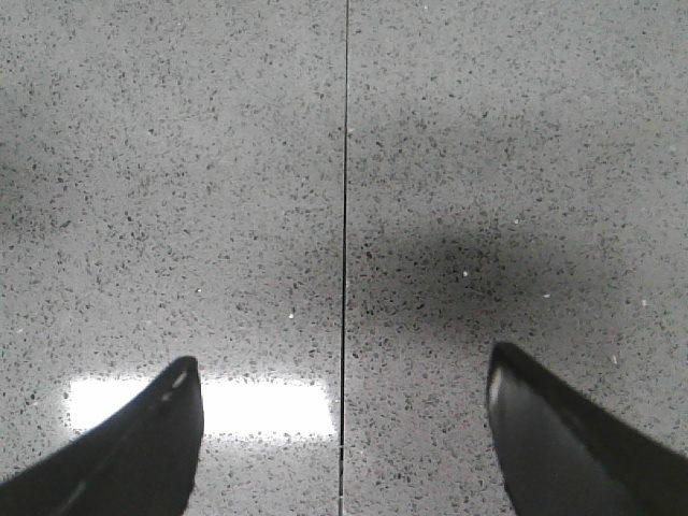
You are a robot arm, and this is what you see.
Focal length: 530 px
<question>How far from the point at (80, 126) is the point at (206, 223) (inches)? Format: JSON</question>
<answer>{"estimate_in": 3.6}</answer>
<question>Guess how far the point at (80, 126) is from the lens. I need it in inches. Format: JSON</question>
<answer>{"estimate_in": 11.9}</answer>
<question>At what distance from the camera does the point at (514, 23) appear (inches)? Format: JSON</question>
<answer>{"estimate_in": 12.2}</answer>
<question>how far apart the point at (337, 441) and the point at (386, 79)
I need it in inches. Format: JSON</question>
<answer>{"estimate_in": 8.0}</answer>
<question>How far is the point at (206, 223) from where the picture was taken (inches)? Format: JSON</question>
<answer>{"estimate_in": 11.7}</answer>
